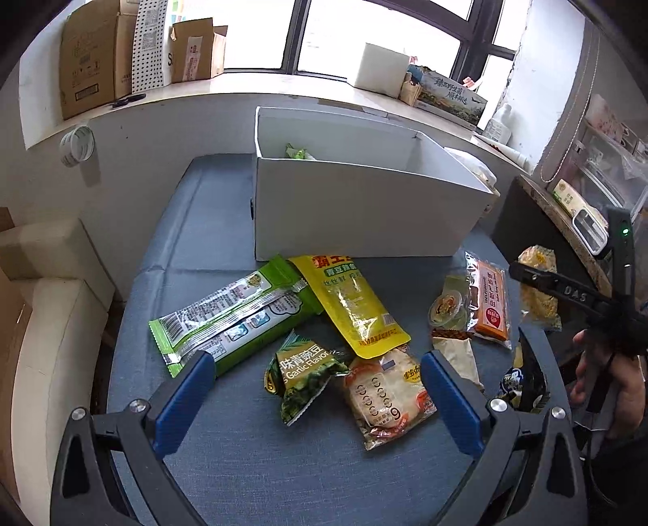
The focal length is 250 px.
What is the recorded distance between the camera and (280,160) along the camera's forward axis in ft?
0.585

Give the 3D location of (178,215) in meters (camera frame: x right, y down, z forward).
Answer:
(-0.192, -0.087, 0.290)

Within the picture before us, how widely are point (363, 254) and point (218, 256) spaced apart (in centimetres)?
16.7

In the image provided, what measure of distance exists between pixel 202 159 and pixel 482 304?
21.01 inches

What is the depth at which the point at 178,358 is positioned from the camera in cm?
17.1

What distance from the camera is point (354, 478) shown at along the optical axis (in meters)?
0.147

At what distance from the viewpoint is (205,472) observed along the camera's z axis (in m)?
0.130

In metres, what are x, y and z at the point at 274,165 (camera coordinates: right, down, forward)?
(-0.036, -0.091, 0.181)

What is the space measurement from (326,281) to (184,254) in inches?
6.41

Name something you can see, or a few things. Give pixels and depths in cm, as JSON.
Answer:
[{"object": "small round cup", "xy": [445, 310], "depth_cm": 24.0}, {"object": "yellow pouch", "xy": [352, 308], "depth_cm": 22.0}, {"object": "rice cracker packet", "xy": [384, 397], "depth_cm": 17.8}, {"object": "white box", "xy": [364, 211], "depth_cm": 23.9}, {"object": "long green packet", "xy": [235, 320], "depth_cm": 20.1}, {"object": "garlic pea packet", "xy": [303, 376], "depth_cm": 16.0}]

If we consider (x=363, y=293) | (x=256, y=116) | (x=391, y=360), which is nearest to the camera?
(x=391, y=360)

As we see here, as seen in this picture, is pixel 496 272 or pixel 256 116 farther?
pixel 496 272

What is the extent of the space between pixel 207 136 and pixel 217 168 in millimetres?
86

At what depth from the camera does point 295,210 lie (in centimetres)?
22.2

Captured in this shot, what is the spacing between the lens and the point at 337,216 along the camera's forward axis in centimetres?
23.8

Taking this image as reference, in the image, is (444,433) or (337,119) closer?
(444,433)

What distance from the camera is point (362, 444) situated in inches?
6.58

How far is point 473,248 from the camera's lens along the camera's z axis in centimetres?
37.3
